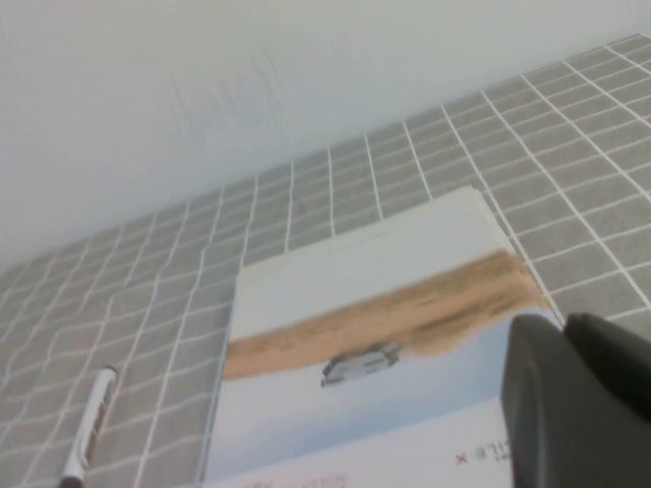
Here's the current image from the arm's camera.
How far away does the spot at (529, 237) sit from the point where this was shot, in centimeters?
From the lens, the spot at (529, 237) is about 45.3 centimeters away.
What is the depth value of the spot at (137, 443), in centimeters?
The distance between the lens and the spot at (137, 443) is 43.1 centimeters.
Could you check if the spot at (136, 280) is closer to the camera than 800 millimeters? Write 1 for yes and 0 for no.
1
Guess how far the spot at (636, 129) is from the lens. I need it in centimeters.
The range from the camera to the spot at (636, 129) is 52.2 centimeters.
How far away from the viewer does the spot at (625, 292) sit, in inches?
The distance from the camera to the spot at (625, 292) is 14.6 inches.
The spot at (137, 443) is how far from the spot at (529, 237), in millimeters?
The real-world distance between the spot at (529, 237) and the spot at (137, 443) is approximately 316 millimeters.
